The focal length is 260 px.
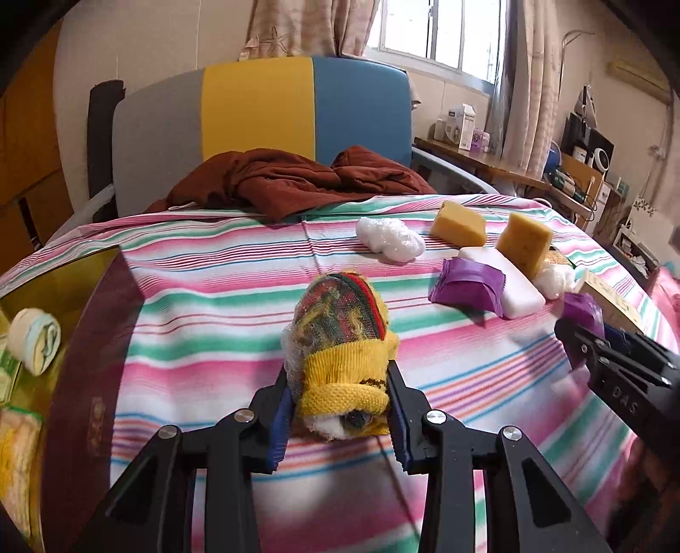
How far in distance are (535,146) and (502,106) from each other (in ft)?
1.005

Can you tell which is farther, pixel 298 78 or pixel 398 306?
pixel 298 78

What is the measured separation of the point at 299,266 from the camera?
229mm

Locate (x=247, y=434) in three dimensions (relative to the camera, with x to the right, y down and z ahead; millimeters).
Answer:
(-28, 42, 68)

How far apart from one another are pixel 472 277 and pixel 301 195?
0.665 feet

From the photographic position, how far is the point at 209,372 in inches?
5.47

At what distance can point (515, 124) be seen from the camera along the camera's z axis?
3.267ft

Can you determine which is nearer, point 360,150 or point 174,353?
point 174,353

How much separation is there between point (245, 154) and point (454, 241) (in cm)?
28.8

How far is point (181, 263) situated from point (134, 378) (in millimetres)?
131

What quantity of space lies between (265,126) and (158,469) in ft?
2.943

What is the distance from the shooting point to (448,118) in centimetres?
98.5

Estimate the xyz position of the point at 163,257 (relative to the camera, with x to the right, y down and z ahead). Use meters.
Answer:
(-0.187, -0.043, 0.232)

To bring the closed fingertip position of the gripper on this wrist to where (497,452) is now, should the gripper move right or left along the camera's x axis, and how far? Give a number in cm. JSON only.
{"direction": "right", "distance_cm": 4.9}

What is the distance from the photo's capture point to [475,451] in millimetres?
61

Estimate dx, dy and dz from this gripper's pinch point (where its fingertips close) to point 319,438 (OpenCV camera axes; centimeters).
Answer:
(-0.9, 3.5, -1.5)

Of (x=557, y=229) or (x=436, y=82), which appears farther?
(x=436, y=82)

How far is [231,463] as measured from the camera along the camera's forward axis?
5.4 centimetres

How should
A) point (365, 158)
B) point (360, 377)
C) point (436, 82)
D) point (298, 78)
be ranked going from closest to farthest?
point (360, 377), point (365, 158), point (298, 78), point (436, 82)

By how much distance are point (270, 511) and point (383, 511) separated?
0.166ft

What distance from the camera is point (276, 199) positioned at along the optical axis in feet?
0.888

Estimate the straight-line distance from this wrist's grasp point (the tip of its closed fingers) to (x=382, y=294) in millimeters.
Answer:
95

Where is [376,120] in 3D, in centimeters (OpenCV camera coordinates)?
(13.8, -63.0, 76.9)

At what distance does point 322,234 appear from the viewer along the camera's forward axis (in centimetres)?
27.6

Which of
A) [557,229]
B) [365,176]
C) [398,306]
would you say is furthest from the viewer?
[557,229]

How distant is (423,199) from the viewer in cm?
37.8

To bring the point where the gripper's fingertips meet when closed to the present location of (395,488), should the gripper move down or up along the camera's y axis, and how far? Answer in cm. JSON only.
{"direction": "down", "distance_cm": 5.5}
